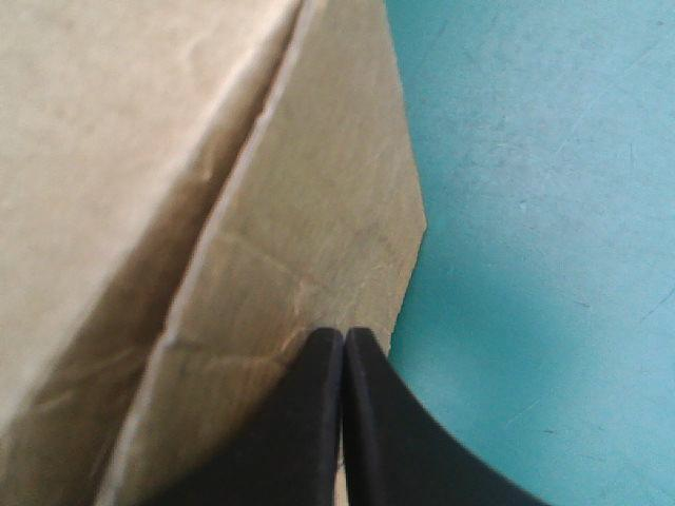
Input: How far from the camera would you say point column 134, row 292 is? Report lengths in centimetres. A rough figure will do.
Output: 6 cm.
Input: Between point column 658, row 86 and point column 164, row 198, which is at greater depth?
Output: Point column 658, row 86.
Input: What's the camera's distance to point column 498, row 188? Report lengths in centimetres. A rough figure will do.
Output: 23 cm.
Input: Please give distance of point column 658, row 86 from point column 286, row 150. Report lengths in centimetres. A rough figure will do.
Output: 20 cm.
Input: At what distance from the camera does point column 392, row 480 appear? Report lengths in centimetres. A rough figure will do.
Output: 6 cm.
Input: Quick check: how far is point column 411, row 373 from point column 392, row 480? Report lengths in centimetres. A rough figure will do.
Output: 18 cm.
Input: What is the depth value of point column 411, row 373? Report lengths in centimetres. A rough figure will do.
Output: 24 cm.
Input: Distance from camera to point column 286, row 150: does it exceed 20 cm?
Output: No.
